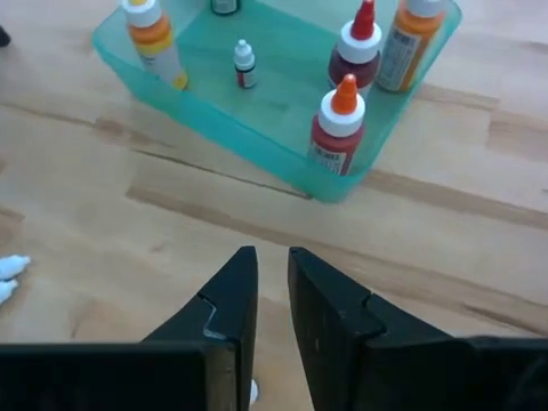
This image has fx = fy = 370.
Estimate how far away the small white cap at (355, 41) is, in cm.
25.3
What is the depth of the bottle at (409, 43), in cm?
28.5
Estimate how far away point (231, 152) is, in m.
0.332
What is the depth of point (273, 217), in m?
0.306
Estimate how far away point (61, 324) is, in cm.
28.8
